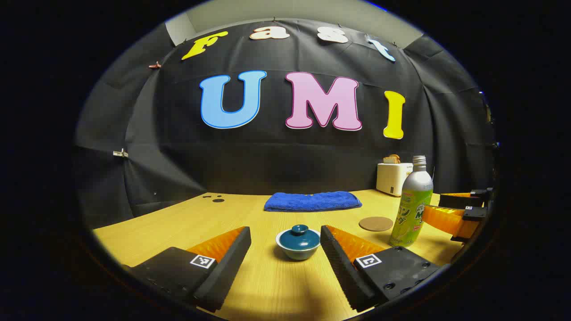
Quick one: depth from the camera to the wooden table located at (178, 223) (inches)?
11.3 in
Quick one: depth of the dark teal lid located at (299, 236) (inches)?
8.2 in
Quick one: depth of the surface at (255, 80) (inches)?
21.7 in
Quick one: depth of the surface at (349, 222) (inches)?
13.9 in
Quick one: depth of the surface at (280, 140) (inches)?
24.8 in
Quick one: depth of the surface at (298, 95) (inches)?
23.2 in
